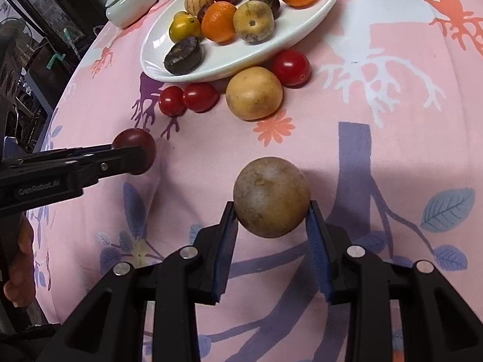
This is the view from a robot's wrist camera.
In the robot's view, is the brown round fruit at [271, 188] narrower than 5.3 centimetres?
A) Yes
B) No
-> A
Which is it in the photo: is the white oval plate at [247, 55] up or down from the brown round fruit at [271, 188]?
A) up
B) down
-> A
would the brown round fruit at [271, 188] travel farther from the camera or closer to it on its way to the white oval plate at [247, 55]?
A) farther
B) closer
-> A
